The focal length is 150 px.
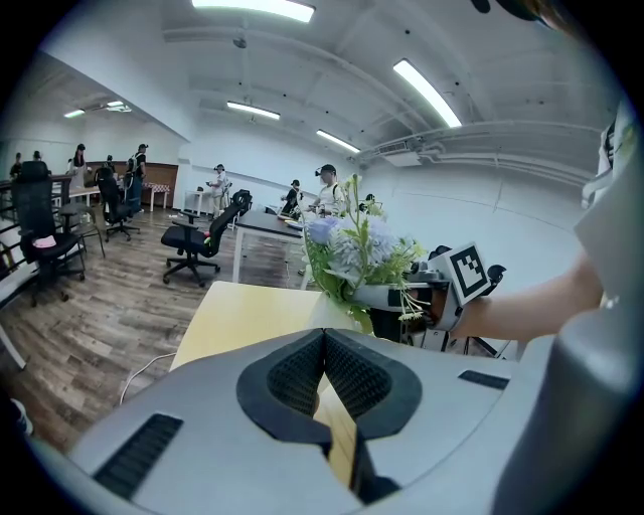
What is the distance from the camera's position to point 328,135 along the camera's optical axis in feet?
11.236

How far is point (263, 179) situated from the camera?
15.354 feet

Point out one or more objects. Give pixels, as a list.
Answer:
- pale vase [327, 314]

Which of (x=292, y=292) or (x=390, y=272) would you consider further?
(x=292, y=292)

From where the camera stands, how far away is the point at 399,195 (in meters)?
4.112

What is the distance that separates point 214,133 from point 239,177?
1704 millimetres

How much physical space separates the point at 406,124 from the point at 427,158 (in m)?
1.193

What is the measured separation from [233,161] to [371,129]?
14.112 ft

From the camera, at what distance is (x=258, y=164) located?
4415 millimetres

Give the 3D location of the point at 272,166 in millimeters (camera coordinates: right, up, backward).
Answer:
(-1684, 3006, -4607)

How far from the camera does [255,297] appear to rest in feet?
1.656

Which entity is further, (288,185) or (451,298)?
(288,185)

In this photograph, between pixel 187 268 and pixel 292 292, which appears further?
pixel 187 268

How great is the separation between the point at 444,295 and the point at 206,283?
6.761ft

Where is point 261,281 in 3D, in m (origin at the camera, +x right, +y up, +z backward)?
(-0.830, -0.354, -1.985)

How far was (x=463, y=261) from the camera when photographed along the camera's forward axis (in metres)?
0.143

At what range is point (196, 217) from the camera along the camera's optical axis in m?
1.584

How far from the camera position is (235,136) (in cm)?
374.7
